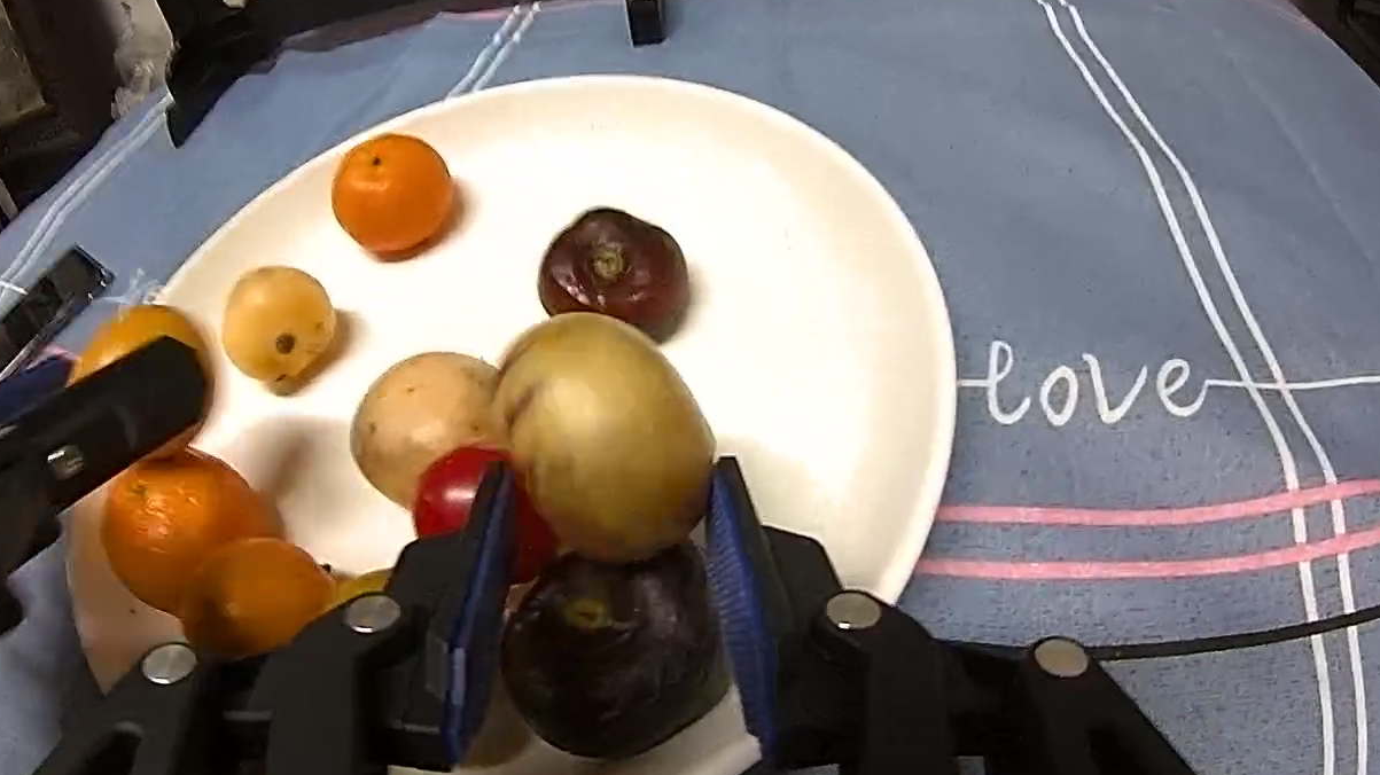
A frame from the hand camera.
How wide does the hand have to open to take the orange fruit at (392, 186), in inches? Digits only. 1.7
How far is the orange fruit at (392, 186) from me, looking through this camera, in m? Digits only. 0.232
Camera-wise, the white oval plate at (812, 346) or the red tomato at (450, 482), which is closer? red tomato
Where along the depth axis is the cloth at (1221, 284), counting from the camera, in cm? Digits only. 15.7
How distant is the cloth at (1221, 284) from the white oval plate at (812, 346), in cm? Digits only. 13.7
